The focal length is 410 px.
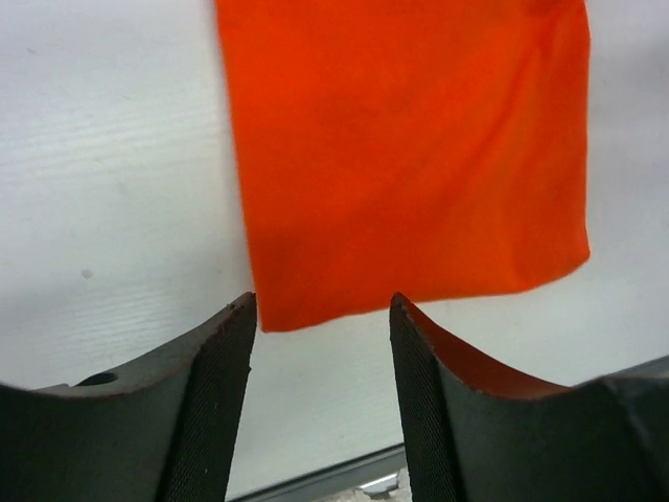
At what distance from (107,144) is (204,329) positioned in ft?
0.46

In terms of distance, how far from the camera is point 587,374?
0.937 ft

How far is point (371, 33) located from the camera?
0.21 meters

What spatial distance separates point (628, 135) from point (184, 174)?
0.28m

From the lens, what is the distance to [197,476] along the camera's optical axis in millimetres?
88

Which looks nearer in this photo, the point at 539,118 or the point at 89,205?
the point at 89,205

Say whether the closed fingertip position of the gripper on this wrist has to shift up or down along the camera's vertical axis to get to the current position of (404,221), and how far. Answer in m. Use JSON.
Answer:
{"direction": "up", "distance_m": 0.043}

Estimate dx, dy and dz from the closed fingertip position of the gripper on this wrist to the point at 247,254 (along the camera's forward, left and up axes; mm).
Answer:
(72, 43, 24)

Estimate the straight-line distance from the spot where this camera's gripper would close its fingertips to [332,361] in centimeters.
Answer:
9.9

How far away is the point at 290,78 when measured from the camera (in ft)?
0.67

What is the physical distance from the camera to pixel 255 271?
219 millimetres

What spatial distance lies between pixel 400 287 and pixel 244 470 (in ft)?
0.46

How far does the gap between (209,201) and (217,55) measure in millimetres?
73

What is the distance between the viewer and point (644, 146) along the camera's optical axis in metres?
0.27

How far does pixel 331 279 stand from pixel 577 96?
7.51 inches

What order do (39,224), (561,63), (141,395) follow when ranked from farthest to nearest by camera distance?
(561,63) > (39,224) > (141,395)

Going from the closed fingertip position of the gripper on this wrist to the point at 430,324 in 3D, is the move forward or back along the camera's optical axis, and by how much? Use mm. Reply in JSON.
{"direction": "back", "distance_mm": 35}

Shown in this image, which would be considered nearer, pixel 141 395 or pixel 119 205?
pixel 141 395

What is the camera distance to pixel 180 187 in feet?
0.68

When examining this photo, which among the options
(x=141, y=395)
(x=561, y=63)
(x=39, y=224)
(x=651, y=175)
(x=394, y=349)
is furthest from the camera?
(x=651, y=175)

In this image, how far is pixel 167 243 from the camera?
0.690 feet

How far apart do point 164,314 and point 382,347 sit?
12.5 centimetres

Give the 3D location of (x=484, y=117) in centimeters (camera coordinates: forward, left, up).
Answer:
(23.2, -8.2, 7.8)

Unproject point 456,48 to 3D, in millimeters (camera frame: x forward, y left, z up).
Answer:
(222, -63, 113)

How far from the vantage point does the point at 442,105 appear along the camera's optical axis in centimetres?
22.4

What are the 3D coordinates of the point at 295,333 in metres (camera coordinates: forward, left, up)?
(0.232, 0.026, -0.045)
